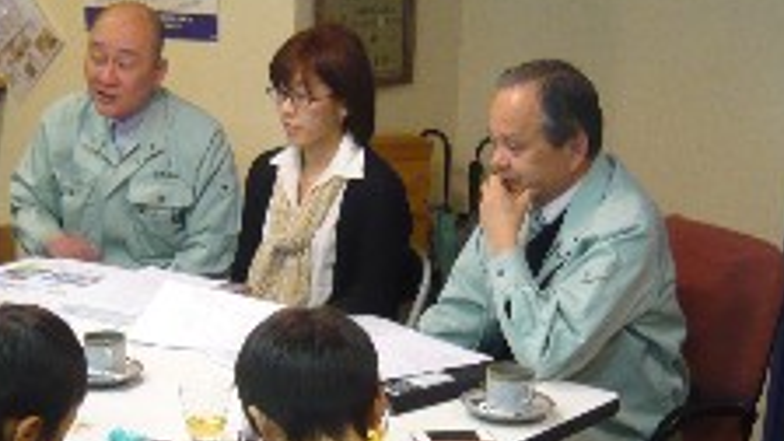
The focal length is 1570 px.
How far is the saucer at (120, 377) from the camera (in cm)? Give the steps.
Opposite edges: (87, 382), (143, 370)
Physical size ≈ 9.2 cm
Size in the image = √((143 - 87)² + (382 - 370)²) = 57 px
Depth = focal length × physical size / size in the image = 1570 × 9.2 / 57 = 253.4 cm
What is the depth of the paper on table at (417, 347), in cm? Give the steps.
Opposite edges: (351, 319), (484, 362)
Physical size ≈ 23.7 cm
Size in the image = √((484 - 351)² + (362 - 319)²) = 140 px
Depth = focal length × physical size / size in the image = 1570 × 23.7 / 140 = 265.8 cm
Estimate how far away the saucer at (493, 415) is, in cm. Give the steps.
Opposite edges: (464, 408), (555, 405)
Physical size ≈ 14.1 cm
Size in the image = √((555 - 464)² + (408 - 405)²) = 91 px
Depth = focal length × physical size / size in the image = 1570 × 14.1 / 91 = 243.3 cm
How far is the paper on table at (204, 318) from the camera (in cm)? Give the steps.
Opposite edges: (128, 337), (279, 309)
Physical size ≈ 27.4 cm
Size in the image = √((279 - 128)² + (337 - 309)²) = 154 px
Depth = focal length × physical size / size in the image = 1570 × 27.4 / 154 = 279.3 cm
